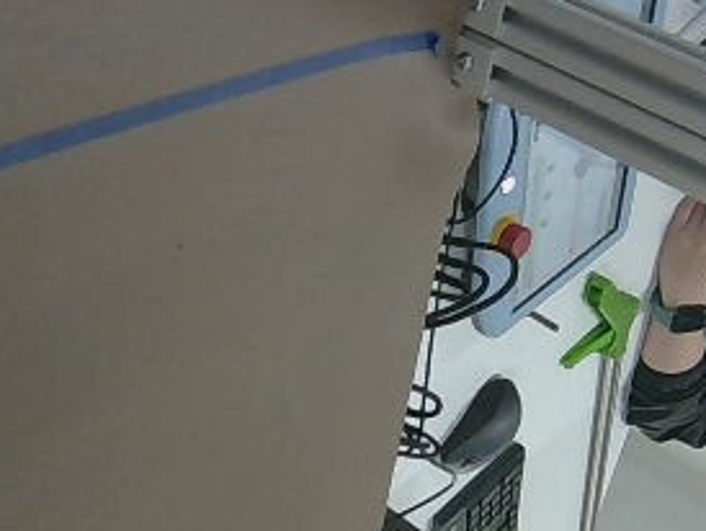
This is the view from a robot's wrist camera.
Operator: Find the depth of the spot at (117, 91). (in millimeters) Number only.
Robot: 489
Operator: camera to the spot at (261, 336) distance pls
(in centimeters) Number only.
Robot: 63.9
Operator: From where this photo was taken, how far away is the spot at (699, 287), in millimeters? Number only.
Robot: 1339
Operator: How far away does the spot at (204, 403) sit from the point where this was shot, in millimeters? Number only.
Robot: 629
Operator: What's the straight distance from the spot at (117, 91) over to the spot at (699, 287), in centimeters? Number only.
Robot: 98.2
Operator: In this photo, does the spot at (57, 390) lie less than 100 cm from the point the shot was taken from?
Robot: yes
